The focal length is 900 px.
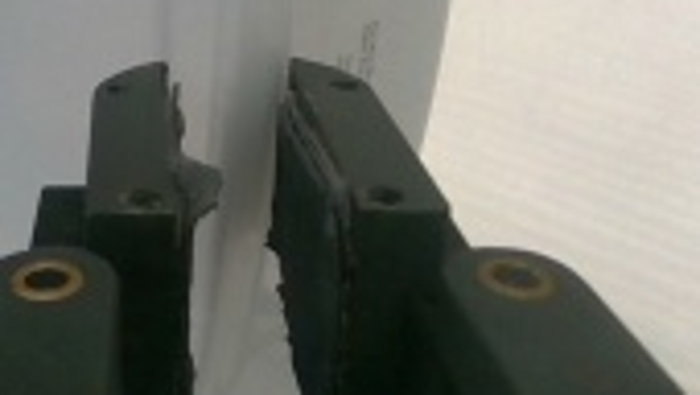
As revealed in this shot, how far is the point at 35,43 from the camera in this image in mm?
148

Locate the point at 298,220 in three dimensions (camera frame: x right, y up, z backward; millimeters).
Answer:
(-5, -2, -91)

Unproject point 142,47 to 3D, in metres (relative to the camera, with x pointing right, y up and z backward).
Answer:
(-0.031, 0.022, -0.129)

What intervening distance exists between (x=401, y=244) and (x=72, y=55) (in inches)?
3.42

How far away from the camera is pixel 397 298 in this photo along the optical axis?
0.079 metres

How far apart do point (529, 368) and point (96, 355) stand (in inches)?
1.12

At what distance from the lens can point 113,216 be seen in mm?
73

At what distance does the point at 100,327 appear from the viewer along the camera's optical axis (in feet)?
0.207

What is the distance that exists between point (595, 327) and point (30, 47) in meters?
0.113

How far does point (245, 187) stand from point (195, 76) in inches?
0.65

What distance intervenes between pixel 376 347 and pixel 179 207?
2.0cm

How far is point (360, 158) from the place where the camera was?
85mm

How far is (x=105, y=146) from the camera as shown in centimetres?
8.4

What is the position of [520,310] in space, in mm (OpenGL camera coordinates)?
(12, -8, -70)

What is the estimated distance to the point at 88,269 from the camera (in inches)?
2.70

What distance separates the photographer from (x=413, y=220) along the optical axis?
7.7 centimetres

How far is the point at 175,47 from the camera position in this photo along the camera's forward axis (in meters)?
0.117
